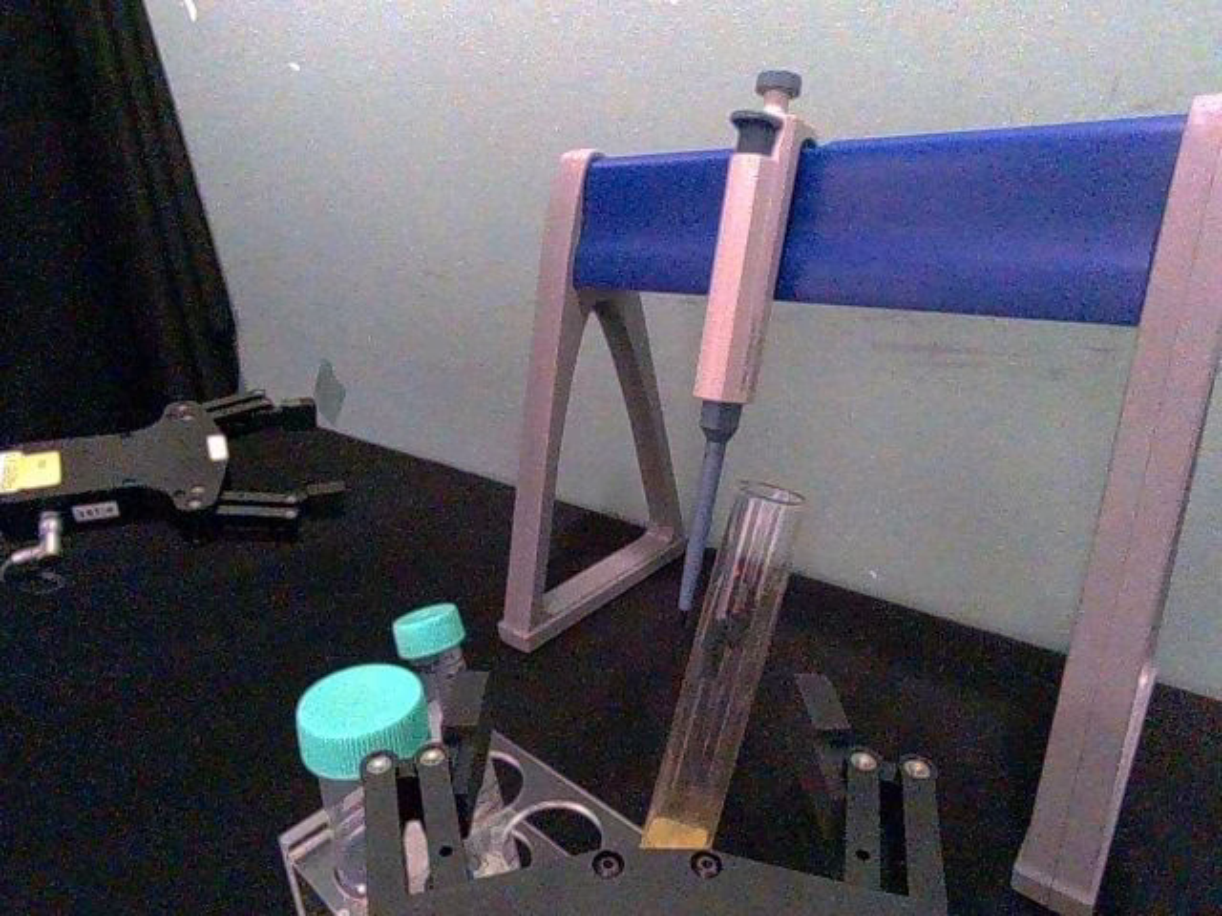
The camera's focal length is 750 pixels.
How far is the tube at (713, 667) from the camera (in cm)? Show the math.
Physical size ~ 1.8 cm
Edges: (689, 661), (759, 679)
Apparent size = sqrt((759 - 689)**2 + (679 - 661)**2) = 72 px
Distance = focal length * physical size / apparent size = 750 * 1.8 / 72 = 18.8 cm
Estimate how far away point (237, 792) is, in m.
0.334
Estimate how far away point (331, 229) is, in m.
0.742
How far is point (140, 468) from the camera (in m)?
0.357
